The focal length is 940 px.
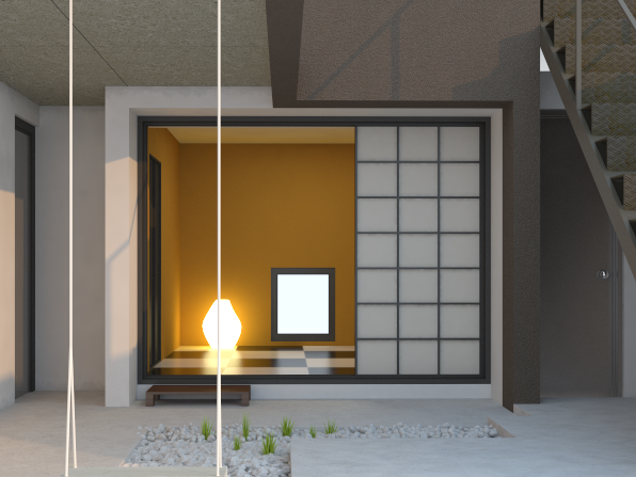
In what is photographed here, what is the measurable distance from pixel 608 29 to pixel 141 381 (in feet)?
13.0

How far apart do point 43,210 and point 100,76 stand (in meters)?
1.57

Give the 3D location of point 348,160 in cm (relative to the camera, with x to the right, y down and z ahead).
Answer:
(31, -79, 965)

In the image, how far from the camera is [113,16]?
4.60m

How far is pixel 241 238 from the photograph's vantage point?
9.59m

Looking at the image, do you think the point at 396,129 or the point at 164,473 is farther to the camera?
the point at 396,129

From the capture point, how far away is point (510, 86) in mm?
6208

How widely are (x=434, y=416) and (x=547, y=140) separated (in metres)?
2.11

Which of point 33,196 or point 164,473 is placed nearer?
point 164,473

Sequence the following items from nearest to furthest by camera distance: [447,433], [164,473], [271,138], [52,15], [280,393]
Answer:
[164,473] → [52,15] → [447,433] → [280,393] → [271,138]

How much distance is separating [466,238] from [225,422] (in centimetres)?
234

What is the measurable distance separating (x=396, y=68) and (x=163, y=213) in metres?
2.94

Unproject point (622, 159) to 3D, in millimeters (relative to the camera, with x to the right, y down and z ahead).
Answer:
(1598, -413, 4997)

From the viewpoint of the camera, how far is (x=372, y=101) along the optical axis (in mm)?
6227

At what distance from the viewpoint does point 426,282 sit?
6939 mm

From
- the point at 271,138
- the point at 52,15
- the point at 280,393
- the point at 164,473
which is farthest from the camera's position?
the point at 271,138

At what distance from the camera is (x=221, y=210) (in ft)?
31.5

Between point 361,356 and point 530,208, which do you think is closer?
point 530,208

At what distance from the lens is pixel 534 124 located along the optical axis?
20.4 feet

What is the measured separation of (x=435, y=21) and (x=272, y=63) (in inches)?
64.1

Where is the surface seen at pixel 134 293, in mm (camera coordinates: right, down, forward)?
(-1299, 394, 6648)

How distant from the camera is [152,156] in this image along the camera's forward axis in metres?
7.54

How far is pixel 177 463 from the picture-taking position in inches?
186
